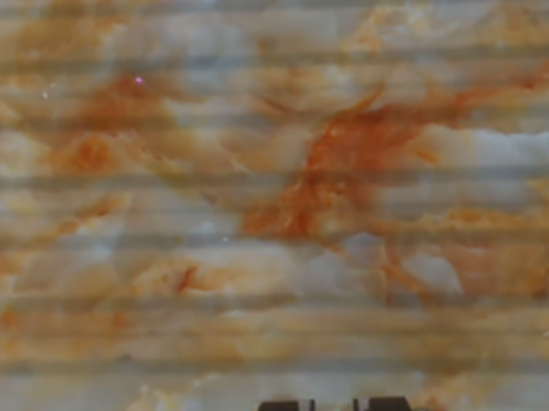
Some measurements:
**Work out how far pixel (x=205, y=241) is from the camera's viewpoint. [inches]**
Roughly 21.2 in.

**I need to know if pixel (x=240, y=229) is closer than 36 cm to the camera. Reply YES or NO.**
NO

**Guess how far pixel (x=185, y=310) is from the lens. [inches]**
Around 21.0 in.

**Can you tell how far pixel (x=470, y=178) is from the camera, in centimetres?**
I'd say 51.5 cm.

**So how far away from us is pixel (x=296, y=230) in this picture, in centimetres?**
Pixel (x=296, y=230) sits about 52.9 cm away.

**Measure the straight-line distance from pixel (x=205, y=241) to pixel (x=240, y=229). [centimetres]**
I get 2.4 cm.

